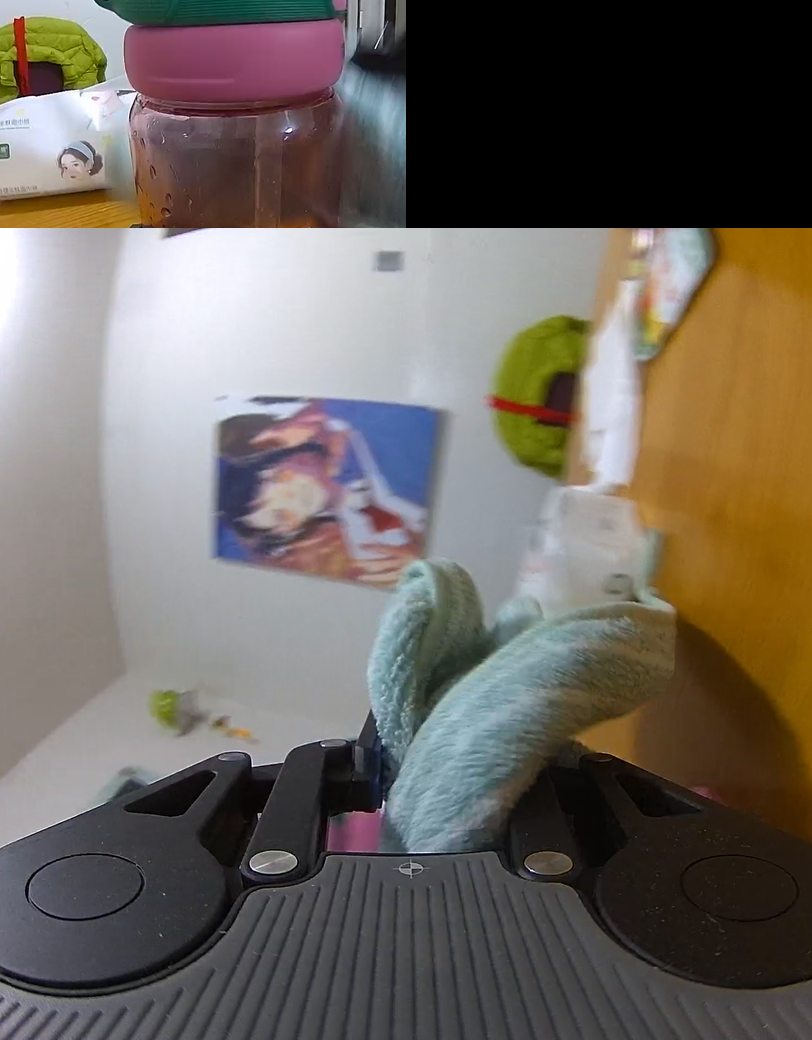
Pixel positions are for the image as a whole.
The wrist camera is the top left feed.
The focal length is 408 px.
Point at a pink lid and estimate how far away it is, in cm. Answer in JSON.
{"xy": [235, 63], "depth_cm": 9.5}
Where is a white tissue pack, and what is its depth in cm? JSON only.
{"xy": [52, 153], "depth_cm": 31.1}
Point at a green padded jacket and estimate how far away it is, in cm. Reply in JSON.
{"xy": [35, 55], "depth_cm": 122.7}
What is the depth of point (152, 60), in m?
0.100
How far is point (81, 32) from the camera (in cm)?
134.4
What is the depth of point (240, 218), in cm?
10.8
